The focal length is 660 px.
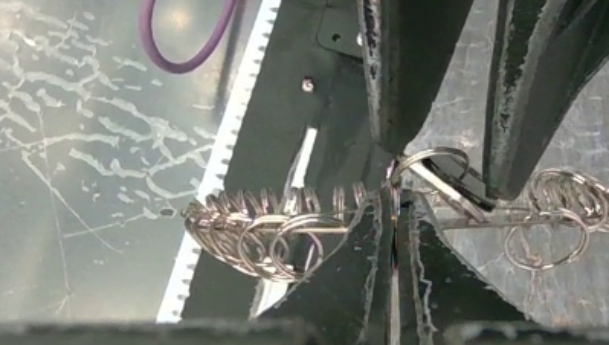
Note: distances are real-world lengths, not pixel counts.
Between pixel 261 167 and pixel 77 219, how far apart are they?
13.2 cm

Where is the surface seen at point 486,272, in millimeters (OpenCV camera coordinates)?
(128, 70, 453)

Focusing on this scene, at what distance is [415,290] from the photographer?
3.56 inches

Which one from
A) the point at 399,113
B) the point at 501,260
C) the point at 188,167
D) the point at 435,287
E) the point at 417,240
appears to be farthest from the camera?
the point at 188,167

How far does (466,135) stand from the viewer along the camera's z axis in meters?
0.468

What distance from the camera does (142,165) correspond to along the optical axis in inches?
19.26

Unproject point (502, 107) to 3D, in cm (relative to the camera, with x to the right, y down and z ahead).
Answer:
(3.8, -1.2, 12.1)

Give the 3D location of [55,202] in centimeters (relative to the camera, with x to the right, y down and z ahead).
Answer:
(-17.1, 2.0, 49.3)

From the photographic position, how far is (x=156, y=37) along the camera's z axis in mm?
502

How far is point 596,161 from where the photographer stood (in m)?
0.454

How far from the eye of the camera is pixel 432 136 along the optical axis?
47.0 cm

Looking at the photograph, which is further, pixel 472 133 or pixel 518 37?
pixel 472 133

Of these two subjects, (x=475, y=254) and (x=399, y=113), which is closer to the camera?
(x=399, y=113)

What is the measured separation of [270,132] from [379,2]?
1.166 ft

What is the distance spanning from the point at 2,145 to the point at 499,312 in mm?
485

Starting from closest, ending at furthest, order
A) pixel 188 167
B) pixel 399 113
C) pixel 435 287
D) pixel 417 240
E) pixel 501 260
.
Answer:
pixel 435 287 < pixel 417 240 < pixel 399 113 < pixel 501 260 < pixel 188 167

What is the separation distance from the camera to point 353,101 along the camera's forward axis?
47.7 cm

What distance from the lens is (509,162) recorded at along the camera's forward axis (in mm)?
128

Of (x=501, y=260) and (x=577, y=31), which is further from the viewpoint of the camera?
(x=501, y=260)

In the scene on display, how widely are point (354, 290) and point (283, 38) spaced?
0.415 metres

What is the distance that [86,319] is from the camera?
1.572 ft

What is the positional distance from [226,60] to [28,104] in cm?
14.5

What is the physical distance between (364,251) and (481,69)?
396 mm
